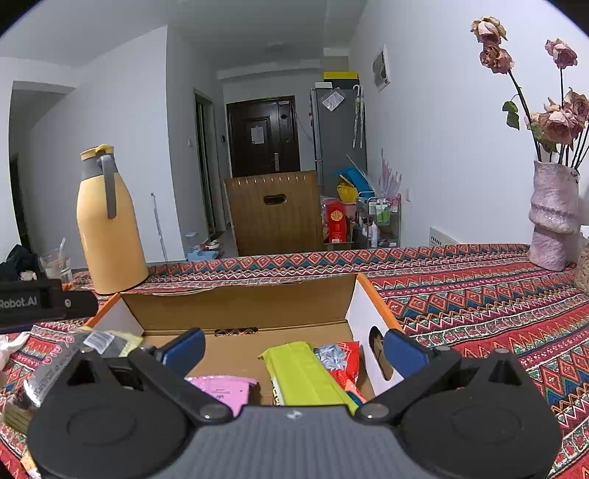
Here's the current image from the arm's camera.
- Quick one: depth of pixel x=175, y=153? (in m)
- approximately 2.496 m
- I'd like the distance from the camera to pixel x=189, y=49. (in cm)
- approximately 245.0 cm
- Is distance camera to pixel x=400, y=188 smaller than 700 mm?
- no
